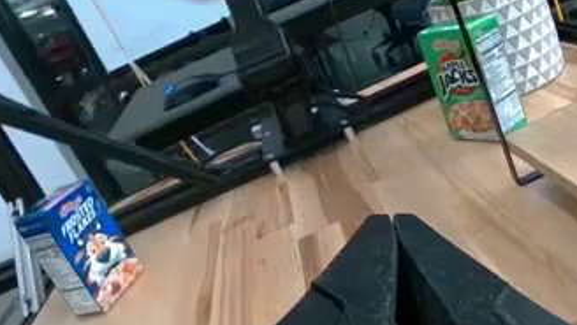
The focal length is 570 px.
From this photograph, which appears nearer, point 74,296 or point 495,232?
point 495,232

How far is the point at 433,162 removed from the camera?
587mm

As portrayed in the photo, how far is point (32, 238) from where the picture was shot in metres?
0.589

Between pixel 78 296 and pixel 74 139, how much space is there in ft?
0.782

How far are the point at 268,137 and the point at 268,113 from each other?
0.061 meters

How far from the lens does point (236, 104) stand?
1.148 meters

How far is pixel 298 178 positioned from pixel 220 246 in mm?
140

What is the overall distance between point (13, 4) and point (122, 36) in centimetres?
58.4

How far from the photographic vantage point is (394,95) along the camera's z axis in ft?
2.617

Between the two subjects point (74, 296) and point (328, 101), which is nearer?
point (74, 296)

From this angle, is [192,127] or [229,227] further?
[192,127]

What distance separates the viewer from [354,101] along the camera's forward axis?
832 millimetres

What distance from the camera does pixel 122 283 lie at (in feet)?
2.098

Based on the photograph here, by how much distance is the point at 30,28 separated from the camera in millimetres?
2882

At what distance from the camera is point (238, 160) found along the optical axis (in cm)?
83.9

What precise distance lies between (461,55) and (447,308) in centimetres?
51.7

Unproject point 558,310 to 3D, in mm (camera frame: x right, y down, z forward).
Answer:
(162, 89, 331)

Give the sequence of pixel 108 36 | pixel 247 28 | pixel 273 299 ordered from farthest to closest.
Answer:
pixel 108 36, pixel 247 28, pixel 273 299

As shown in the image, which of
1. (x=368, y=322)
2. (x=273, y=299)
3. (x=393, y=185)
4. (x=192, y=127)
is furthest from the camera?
(x=192, y=127)

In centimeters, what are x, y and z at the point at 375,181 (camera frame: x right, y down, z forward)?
(9.4, 2.0, 60.6)

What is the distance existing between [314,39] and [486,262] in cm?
80.0

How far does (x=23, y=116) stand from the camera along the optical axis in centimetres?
75.0

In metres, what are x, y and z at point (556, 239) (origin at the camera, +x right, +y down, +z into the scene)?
(0.188, 0.054, 0.386)
